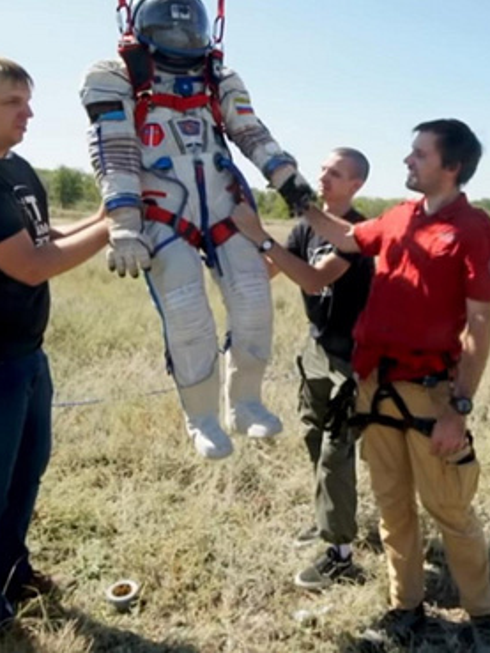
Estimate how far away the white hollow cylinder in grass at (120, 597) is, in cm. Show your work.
Endpoints: (104, 594), (140, 594)
Physical size ≈ 19.9 cm
Size in pixels = 140 − 104 = 36 px
Focal length ≈ 590 px
Depth = focal length × physical size / size in pixels = 590 × 19.9 / 36 = 326.1 cm
